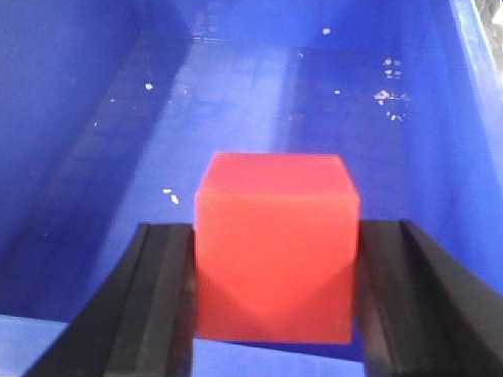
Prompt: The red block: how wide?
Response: 3.3 cm

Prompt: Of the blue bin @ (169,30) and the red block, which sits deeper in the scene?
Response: the blue bin

